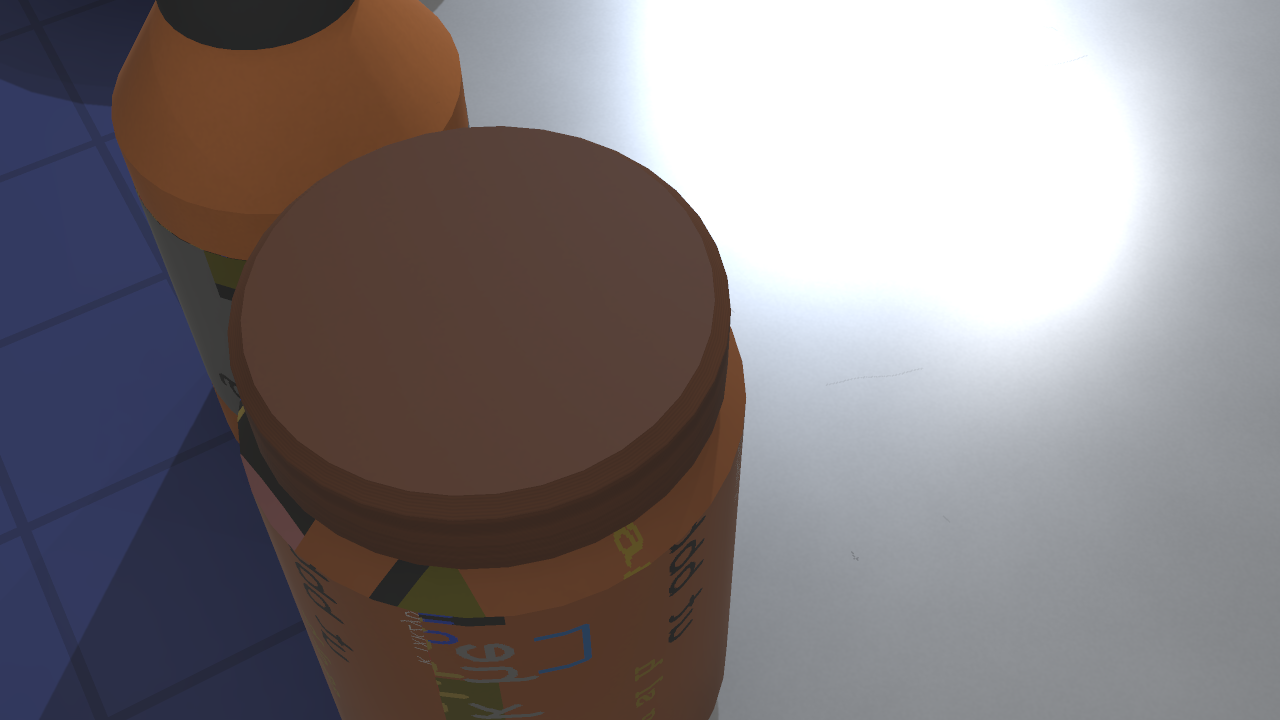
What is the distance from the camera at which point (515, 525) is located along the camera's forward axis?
17.5cm

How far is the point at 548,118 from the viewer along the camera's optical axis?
346 millimetres

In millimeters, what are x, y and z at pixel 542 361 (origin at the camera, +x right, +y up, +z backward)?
(-11, 0, -183)

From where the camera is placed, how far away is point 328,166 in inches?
8.91

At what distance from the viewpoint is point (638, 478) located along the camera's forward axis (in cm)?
17.8

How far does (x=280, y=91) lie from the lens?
0.221m

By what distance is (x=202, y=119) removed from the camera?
0.224 meters

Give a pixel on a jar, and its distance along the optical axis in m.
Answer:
[497,430], 0.177 m

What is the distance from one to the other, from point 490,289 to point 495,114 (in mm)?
165

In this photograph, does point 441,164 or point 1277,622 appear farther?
point 1277,622

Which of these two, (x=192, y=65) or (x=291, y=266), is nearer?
(x=291, y=266)

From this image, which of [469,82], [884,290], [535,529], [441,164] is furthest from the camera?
[469,82]

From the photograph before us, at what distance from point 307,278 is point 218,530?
4.23 inches

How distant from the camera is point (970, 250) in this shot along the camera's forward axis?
322 mm

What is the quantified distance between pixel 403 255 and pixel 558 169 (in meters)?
0.024

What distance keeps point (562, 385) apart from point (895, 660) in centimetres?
11.2

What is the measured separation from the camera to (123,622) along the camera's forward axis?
27.3cm

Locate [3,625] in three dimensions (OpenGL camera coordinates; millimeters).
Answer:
(-111, -46, -273)
